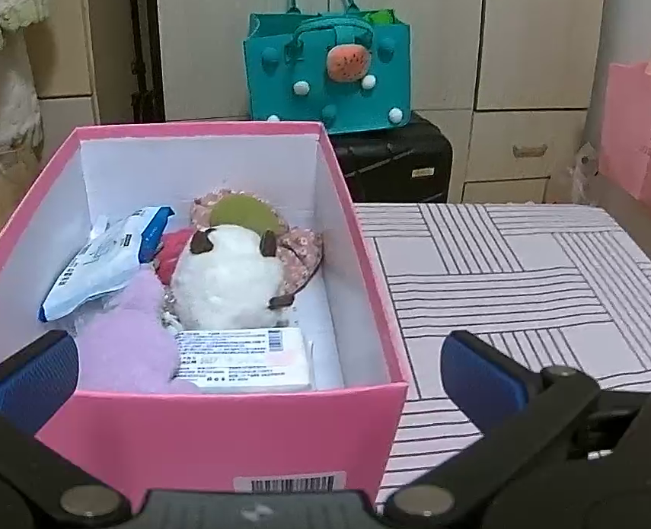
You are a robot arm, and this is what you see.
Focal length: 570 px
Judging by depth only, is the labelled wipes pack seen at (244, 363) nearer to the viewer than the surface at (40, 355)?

No.

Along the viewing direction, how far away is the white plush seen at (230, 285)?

33.6 cm.

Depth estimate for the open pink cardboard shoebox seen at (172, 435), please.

20.5 cm.

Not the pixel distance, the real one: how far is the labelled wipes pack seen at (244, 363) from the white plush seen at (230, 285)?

4.9 cm.

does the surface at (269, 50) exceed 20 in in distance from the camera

Yes.

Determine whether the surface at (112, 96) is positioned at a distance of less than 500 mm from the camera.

No.

